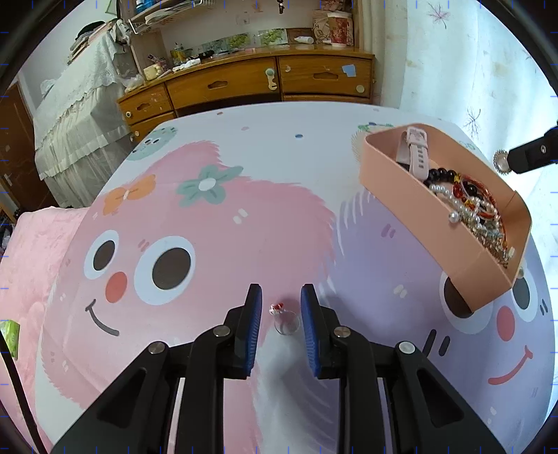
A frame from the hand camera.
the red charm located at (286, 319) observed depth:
136 mm.
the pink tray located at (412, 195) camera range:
142 mm.
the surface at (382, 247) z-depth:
157 mm.
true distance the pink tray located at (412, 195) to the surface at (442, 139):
131 mm.
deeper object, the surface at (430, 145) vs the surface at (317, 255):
The surface at (430, 145).
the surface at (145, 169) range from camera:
276 mm.
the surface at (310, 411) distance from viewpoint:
98 mm.
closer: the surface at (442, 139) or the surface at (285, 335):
The surface at (285, 335).
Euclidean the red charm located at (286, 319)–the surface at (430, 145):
259 mm.
